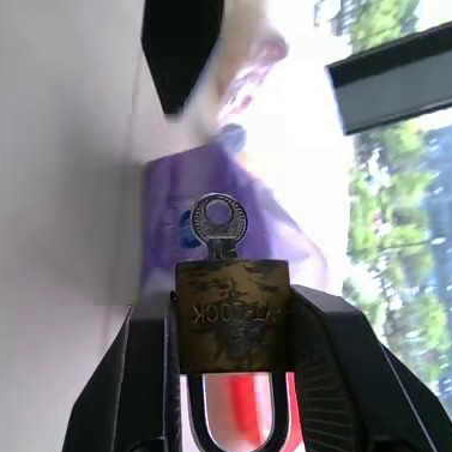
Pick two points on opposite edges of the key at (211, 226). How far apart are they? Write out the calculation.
Physical size ≈ 1.3 cm
Opposite edges: (191, 226), (247, 226)
Size in pixels = 247 - 191 = 56 px
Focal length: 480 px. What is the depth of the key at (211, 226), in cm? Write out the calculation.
Distance = focal length · physical size / size in pixels = 480 · 1.3 / 56 = 11.1 cm
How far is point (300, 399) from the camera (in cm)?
9.0
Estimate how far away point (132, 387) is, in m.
0.067
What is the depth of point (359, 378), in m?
0.065
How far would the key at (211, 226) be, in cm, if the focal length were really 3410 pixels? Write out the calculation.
Distance = focal length · physical size / size in pixels = 3410 · 1.3 / 56 = 79.2 cm
